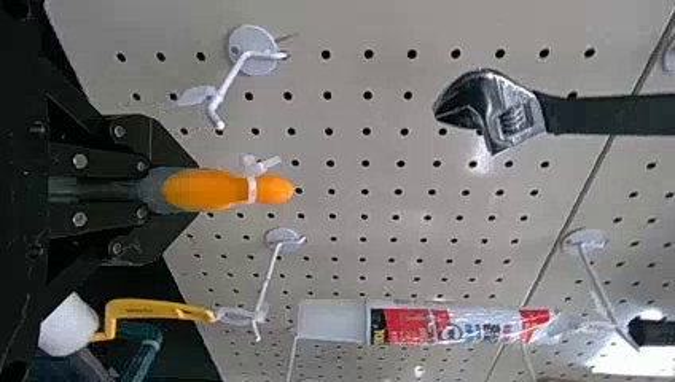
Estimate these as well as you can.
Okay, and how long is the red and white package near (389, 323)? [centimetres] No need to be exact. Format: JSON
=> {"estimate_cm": 14}
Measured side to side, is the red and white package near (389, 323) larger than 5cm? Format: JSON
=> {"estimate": false}
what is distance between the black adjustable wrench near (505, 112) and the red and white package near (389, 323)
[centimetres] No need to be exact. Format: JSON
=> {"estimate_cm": 17}
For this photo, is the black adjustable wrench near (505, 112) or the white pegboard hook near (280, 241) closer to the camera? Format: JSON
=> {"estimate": "black adjustable wrench"}
